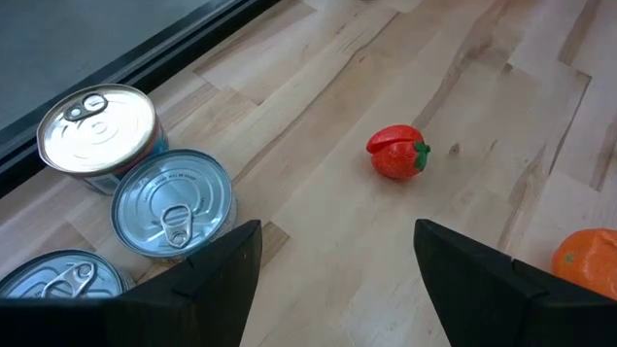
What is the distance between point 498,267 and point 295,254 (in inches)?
7.39

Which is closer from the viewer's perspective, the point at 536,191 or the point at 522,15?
the point at 536,191

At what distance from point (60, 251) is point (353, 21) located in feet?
1.21

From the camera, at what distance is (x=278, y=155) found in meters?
0.29

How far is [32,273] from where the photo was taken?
0.20 m

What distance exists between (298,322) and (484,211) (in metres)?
0.18

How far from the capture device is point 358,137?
302 millimetres

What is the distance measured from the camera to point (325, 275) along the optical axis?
0.24 meters

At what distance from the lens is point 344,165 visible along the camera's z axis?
0.29 metres

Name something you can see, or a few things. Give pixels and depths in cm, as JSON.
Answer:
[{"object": "strawberry", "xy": [397, 154], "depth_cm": 25.2}, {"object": "cans", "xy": [173, 204], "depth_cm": 22.7}]

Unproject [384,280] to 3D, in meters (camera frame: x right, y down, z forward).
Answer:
(0.058, 0.081, 0.237)

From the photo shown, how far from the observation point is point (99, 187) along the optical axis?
0.24 m

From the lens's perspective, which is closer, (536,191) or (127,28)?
(536,191)

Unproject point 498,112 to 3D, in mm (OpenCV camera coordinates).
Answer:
(199, -64, 325)

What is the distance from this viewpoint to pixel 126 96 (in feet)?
0.85

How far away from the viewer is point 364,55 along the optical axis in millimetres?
357

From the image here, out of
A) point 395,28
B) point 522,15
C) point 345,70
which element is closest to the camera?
point 345,70

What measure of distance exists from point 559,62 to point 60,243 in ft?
1.76
